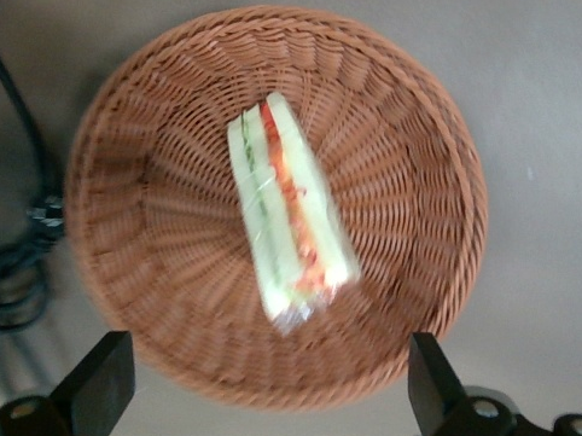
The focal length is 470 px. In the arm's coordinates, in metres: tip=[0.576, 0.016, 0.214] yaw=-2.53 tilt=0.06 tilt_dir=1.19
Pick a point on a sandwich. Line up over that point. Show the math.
Sandwich: at (289, 211)
Spot straight below the gripper: (296, 246)
Offset right in the picture ≈ -0.005 m
Offset up in the picture ≈ 0.015 m
Picture right, in the arm's axes = (cos(yaw), sin(yaw)) = (cos(-2.53), sin(-2.53)) = (-0.819, -0.574)
Picture up, in the arm's axes = (-sin(yaw), cos(yaw)) = (0.574, -0.819)
Move = offset right × picture right + offset up × picture up = -0.005 × (-0.819, -0.574) + 0.015 × (0.574, -0.819) = (0.013, -0.009) m
New position = tip + move = (0.576, 0.016) + (0.013, -0.009) = (0.589, 0.007) m
Length of the move = √(0.013² + (-0.009)²) = 0.016 m
Lined up before moving (within 0.02 m)? 0.016 < 0.02, so yes
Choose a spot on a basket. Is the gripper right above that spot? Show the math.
Basket: at (163, 110)
Spot straight below the gripper: (296, 246)
Offset right in the picture ≈ -0.105 m
Offset up in the picture ≈ 0.072 m
Picture right, in the arm's axes = (cos(yaw), sin(yaw)) = (cos(-2.53), sin(-2.53)) = (-0.819, -0.574)
Picture up, in the arm's axes = (-sin(yaw), cos(yaw)) = (0.574, -0.819)
Move = offset right × picture right + offset up × picture up = -0.105 × (-0.819, -0.574) + 0.072 × (0.574, -0.819) = (0.127, 0.001) m
New position = tip + move = (0.576, 0.016) + (0.127, 0.001) = (0.703, 0.017) m
Length of the move = √(0.127² + 0.001²) = 0.127 m
Lined up (within 0.02 m)? 0.127 ≥ 0.02, so no
